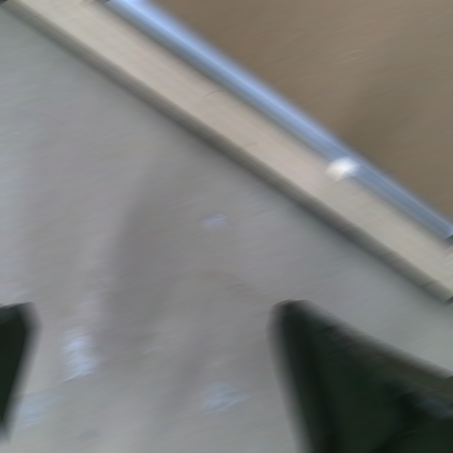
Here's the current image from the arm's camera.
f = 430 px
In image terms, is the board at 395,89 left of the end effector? no
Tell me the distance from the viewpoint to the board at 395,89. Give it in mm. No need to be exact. 169 millimetres.
